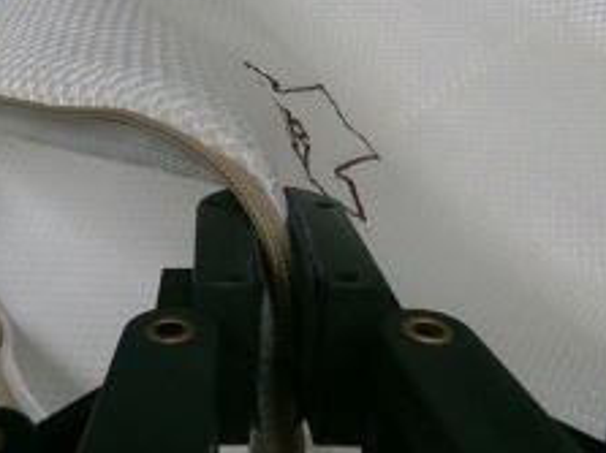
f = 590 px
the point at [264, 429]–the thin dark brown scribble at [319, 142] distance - 0.157 meters
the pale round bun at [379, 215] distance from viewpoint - Can't see any pale round bun
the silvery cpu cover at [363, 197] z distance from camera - Not in this picture
